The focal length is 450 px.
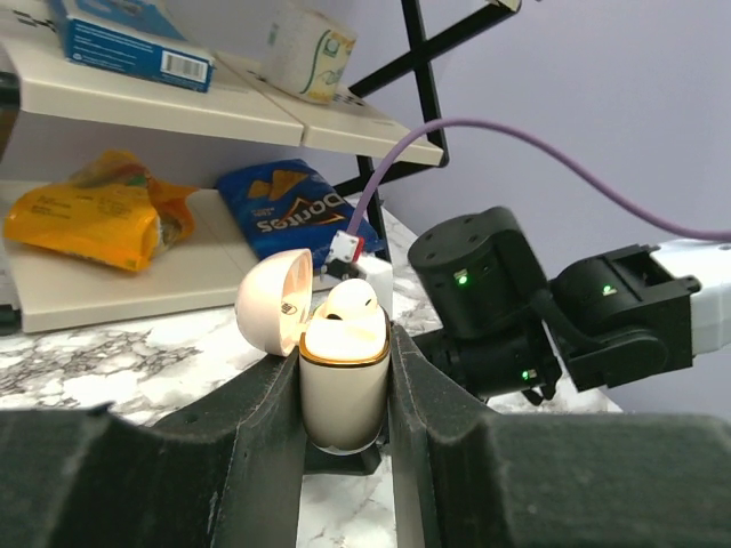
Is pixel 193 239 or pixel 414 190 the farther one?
pixel 414 190

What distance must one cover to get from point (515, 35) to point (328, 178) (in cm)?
43.0

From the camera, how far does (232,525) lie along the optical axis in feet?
0.210

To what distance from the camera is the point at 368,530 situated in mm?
381

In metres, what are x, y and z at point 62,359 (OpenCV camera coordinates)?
(-0.276, 0.072, 0.399)

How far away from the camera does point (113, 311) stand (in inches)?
17.36

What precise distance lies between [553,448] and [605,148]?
0.815m

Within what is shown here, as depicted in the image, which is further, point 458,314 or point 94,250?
point 94,250

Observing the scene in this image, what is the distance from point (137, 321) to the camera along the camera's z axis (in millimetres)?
468

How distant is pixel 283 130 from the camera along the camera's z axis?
43.4cm

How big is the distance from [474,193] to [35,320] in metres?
0.749

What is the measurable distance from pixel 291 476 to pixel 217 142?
0.679m

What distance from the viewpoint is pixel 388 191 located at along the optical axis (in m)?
1.060

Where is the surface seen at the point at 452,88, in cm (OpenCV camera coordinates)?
(17.2, -39.0, 90.9)

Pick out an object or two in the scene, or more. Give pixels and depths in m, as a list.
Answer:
- cream charging case (342, 383): 0.101 m

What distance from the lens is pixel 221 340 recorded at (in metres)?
0.492

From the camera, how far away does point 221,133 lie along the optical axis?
394 mm

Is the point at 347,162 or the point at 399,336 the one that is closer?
the point at 399,336
